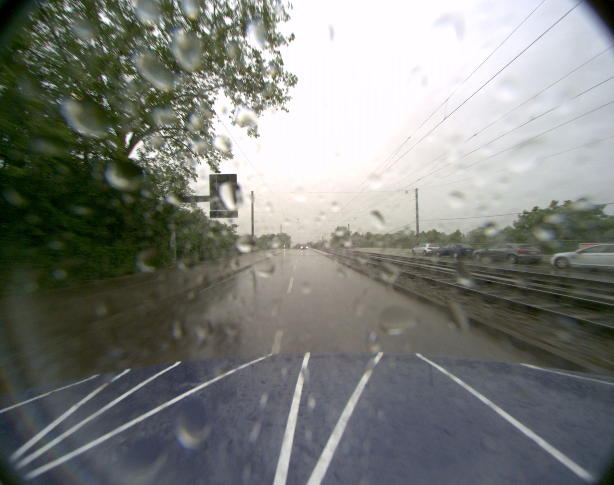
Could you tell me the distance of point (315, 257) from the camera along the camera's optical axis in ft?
77.8

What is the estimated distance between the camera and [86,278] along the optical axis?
8072mm

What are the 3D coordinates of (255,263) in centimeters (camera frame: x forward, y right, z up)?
(1826, -451, -154)

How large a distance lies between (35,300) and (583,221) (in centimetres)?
3692

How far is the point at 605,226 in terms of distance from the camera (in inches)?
790

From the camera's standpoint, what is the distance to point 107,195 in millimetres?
10233

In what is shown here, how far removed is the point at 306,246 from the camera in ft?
200

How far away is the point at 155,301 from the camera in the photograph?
624cm

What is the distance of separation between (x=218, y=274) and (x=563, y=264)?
19275mm

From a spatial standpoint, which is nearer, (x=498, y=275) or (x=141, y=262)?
(x=498, y=275)

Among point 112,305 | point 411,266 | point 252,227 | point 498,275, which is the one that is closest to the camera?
point 112,305

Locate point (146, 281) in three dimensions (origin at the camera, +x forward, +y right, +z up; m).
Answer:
(9.25, -6.92, -1.57)

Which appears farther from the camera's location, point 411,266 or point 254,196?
point 254,196

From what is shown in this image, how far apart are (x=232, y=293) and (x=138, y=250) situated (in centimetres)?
667

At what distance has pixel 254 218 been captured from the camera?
130 ft

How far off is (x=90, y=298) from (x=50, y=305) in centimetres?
85

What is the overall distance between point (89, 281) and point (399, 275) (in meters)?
12.3

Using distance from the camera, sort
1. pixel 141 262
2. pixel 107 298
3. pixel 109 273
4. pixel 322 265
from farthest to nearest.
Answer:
pixel 322 265, pixel 141 262, pixel 109 273, pixel 107 298

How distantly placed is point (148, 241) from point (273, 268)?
8.00m

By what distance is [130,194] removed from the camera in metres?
10.8

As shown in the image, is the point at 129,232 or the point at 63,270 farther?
the point at 129,232

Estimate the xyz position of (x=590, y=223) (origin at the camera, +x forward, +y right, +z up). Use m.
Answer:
(19.83, 25.97, 1.99)

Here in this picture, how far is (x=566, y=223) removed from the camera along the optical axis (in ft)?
68.9
